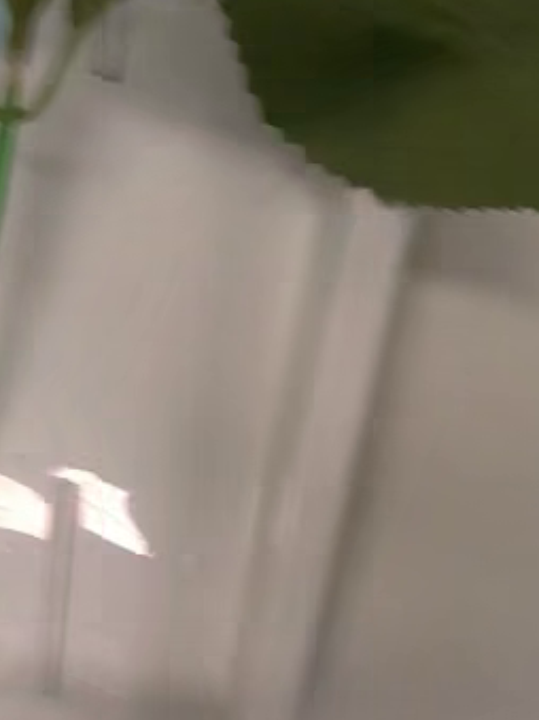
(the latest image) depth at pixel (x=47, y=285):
22 cm.
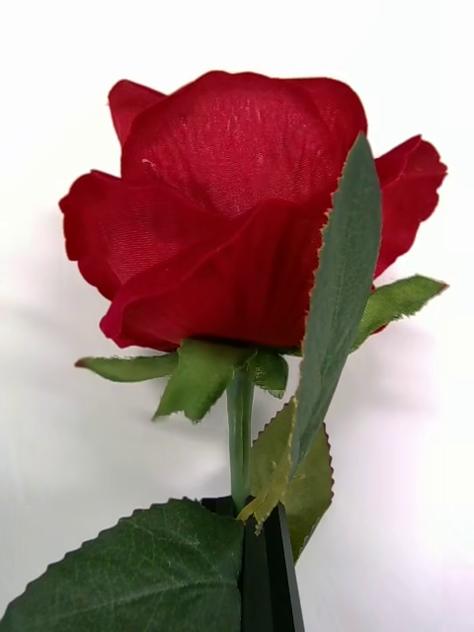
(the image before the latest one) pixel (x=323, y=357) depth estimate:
22 cm.
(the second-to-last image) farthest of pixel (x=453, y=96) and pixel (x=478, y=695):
Pixel (x=478, y=695).
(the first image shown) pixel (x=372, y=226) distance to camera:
21 cm.
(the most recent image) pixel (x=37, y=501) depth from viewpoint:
14 cm.
